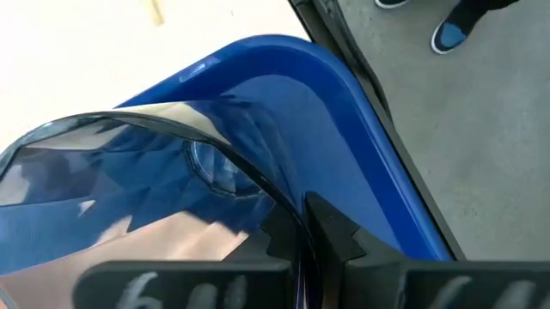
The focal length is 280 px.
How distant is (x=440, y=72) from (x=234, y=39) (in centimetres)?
99.4

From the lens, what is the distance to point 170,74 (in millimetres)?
211

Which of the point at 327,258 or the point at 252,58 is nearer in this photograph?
the point at 327,258

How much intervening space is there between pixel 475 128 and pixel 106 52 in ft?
3.718

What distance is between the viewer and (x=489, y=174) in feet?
3.223

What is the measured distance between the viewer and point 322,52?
7.60 inches

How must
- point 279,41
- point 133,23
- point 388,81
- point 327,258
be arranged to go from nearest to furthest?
1. point 327,258
2. point 279,41
3. point 133,23
4. point 388,81

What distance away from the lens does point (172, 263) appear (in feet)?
0.115

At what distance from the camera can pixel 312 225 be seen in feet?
0.280

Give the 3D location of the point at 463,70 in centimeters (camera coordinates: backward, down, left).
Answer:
(-97.2, -30.5, -65.9)

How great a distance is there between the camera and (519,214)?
0.990 m

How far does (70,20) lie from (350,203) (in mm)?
255

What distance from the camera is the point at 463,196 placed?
38.79 inches

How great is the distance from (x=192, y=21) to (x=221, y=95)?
0.203ft

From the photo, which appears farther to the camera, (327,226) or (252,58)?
(252,58)

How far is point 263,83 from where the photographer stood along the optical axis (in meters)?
0.209

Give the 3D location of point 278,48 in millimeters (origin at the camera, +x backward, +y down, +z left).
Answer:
(-191, -75, -1)
